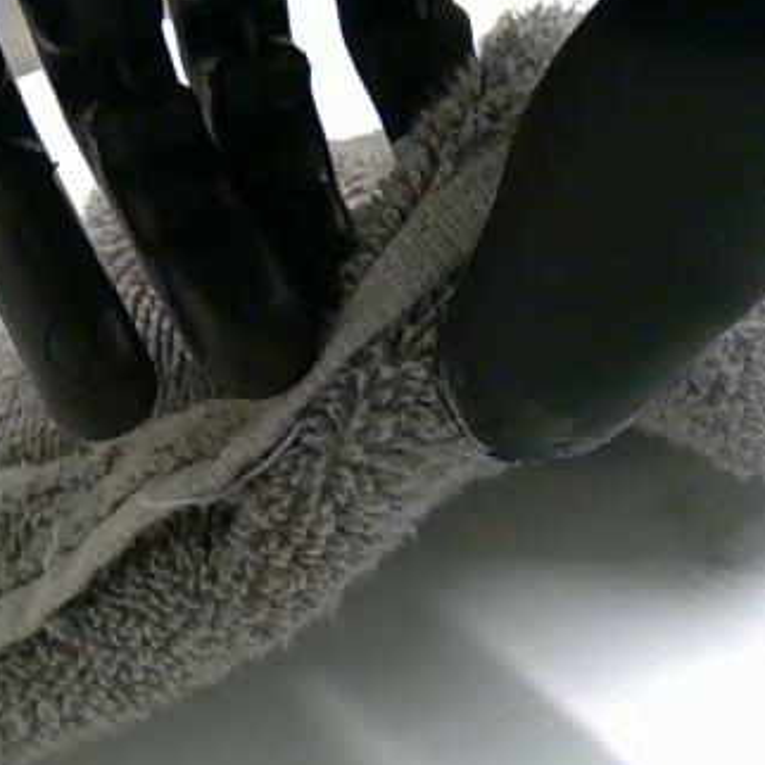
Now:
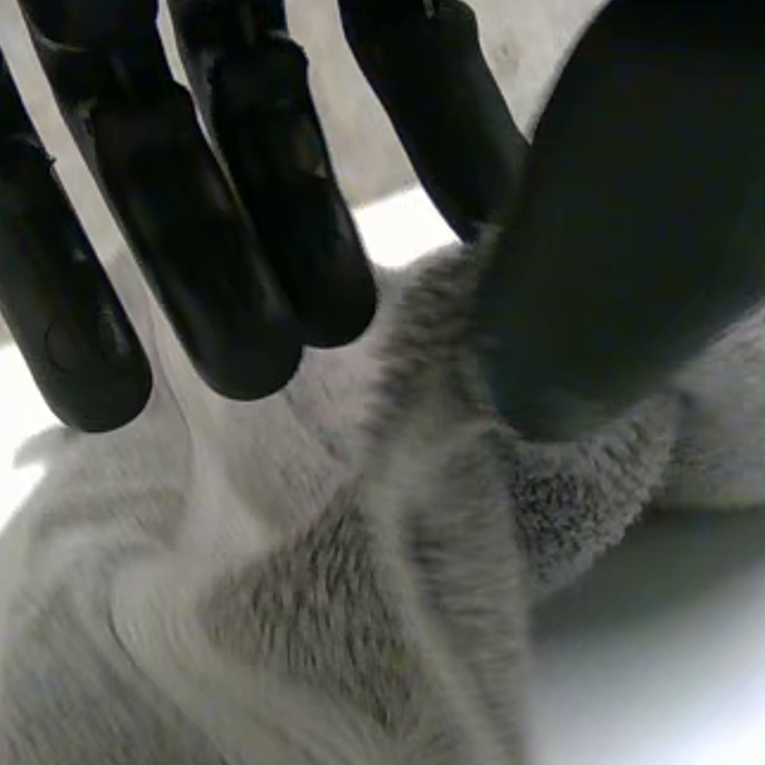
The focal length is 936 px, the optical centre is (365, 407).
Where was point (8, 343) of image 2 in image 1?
out of view
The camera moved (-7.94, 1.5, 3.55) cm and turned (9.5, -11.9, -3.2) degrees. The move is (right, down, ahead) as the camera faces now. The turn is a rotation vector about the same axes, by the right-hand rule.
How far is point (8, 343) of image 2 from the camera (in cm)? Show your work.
Same point in image 1: out of view, so can't triangulate
Estimated depth ~ 66.3 cm
